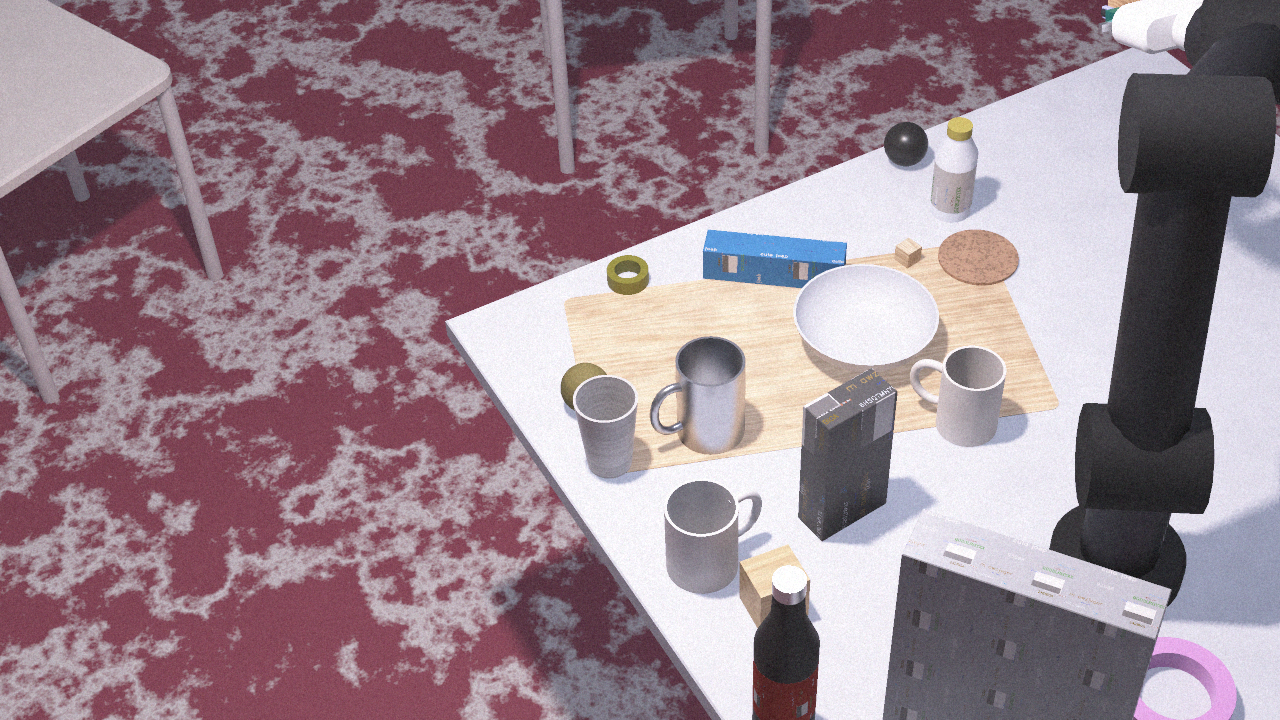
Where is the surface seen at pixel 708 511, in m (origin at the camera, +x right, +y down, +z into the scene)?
(0.071, 0.157, 1.827)

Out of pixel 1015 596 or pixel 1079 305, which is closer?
pixel 1015 596

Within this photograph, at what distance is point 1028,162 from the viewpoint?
7.453 feet

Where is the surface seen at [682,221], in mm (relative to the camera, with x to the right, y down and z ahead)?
(80, -259, 3298)

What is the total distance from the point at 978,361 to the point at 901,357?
0.12m

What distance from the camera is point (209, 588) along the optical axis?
107.70 inches

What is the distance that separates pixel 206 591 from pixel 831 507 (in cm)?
127.7

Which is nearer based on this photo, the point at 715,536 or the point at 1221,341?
the point at 715,536

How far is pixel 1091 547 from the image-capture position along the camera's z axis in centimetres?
176.0

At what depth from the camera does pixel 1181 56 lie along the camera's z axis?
360.1cm

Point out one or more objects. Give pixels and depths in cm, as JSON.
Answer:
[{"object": "box", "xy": [846, 453], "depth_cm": 177.2}, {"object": "bottle", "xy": [786, 653], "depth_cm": 157.1}]

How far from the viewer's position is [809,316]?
205.8 cm

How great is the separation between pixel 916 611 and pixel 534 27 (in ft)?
8.14

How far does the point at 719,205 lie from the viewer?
332.6cm

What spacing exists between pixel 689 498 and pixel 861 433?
19.0 cm

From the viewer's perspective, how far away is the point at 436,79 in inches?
143.01

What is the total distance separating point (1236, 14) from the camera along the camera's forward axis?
1.65m

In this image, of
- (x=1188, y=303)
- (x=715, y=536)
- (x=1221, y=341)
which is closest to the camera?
(x=1188, y=303)
